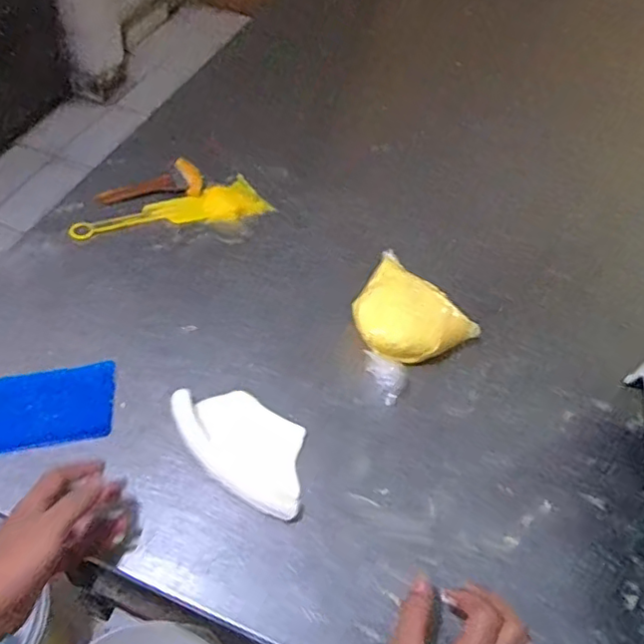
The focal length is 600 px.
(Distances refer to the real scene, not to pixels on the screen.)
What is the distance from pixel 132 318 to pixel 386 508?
35.1 cm

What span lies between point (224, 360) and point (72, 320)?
0.595 feet

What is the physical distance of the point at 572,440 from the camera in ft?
2.10

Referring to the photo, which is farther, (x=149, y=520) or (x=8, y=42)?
(x=8, y=42)

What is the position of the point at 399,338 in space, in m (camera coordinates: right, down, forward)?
(0.081, 0.019, 0.655)

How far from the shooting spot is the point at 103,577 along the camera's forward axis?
102.9cm

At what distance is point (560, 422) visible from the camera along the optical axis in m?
0.65

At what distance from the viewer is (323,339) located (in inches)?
26.78

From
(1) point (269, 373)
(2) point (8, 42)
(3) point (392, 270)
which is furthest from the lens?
(2) point (8, 42)

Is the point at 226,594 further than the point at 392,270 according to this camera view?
No

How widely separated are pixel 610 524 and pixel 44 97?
7.154ft

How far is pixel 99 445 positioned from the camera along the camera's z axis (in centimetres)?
56.0

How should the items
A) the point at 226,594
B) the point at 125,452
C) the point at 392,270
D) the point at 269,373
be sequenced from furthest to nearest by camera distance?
the point at 392,270
the point at 269,373
the point at 125,452
the point at 226,594

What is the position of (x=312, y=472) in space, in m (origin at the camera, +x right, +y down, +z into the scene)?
(-0.010, 0.146, 0.575)

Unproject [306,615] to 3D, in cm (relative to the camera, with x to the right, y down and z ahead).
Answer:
(-1.3, 24.9, 49.7)

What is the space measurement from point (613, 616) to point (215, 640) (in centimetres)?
70.7

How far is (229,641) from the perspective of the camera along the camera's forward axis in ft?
3.39

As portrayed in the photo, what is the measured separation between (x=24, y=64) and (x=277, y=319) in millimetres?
1810

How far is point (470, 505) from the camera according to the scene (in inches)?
22.62

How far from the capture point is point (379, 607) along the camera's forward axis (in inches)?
19.63

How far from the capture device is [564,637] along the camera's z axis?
0.51 metres

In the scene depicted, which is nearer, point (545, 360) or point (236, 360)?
point (236, 360)

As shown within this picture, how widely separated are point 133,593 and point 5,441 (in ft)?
2.04
